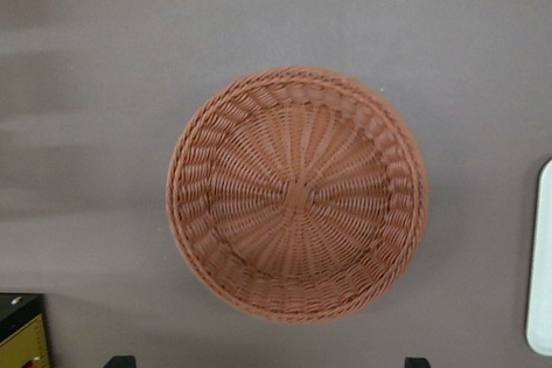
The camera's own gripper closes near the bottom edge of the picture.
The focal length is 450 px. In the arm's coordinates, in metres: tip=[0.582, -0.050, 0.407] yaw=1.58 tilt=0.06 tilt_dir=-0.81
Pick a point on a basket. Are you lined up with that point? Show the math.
Basket: pixel (298, 192)
Going straight down, the gripper lands at: (310, 195)
Error right in the image ≈ -0.015 m
Error up in the image ≈ 0.003 m
Image right, in the arm's axes = (cos(yaw), sin(yaw)) = (cos(1.58), sin(1.58)) = (-0.009, 1.000)
Image up, in the arm's axes = (-sin(yaw), cos(yaw)) = (-1.000, -0.009)
Move = error right × image right + error up × image up = -0.015 × (-0.009, 1.000) + 0.003 × (-1.000, -0.009) = (-0.003, -0.015) m
New position = tip + move = (0.582, -0.050) + (-0.003, -0.015) = (0.579, -0.065) m
Length of the move = √((-0.003)² + (-0.015)²) = 0.015 m
Lined up (within 0.02 m)? 0.015 < 0.02, so yes
